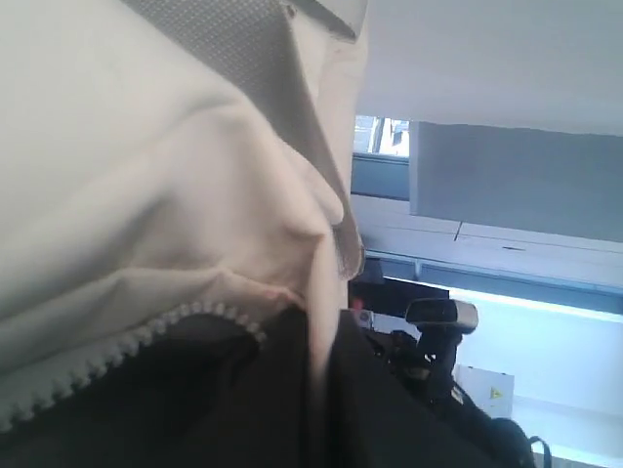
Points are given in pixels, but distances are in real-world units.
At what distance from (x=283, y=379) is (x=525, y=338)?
4.28 meters

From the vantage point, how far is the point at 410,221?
269.7 centimetres

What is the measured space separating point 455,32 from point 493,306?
3760mm

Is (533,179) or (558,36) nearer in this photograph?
(558,36)

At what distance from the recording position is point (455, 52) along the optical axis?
26.34 inches

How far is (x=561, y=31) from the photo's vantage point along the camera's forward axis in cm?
59.6

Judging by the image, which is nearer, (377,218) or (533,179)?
(533,179)

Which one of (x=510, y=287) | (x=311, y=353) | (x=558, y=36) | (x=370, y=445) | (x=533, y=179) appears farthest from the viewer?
(x=510, y=287)

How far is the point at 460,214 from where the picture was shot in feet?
7.21

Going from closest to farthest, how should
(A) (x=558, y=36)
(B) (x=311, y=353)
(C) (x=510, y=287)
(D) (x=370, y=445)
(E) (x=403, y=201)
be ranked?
(D) (x=370, y=445) → (B) (x=311, y=353) → (A) (x=558, y=36) → (E) (x=403, y=201) → (C) (x=510, y=287)

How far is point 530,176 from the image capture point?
68.08 inches

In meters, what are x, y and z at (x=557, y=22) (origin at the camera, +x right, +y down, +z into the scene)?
(0.299, -0.257, 0.582)

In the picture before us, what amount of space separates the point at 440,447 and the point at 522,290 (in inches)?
165.48

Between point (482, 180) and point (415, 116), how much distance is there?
1.08 meters

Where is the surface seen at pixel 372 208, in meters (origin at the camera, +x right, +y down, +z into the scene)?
(0.328, -0.137, 2.578)

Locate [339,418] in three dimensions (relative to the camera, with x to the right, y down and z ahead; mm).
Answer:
(4, 29, 78)

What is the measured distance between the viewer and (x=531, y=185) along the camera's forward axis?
1785 mm

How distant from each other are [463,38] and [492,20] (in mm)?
49

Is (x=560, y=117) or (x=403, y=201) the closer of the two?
(x=560, y=117)

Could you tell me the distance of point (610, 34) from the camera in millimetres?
582

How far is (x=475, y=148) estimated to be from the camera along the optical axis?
5.279 feet

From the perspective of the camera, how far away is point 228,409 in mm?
75
